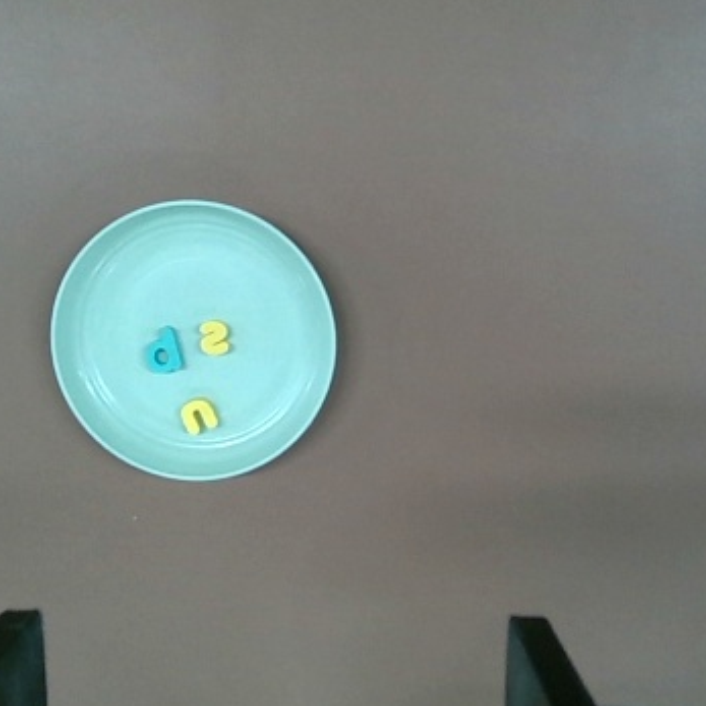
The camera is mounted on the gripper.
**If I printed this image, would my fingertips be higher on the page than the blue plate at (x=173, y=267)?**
no

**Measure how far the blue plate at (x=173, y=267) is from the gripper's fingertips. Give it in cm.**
42.2 cm

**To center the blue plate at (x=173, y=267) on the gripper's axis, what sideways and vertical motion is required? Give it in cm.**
9.9 cm to the left, 7.0 cm up

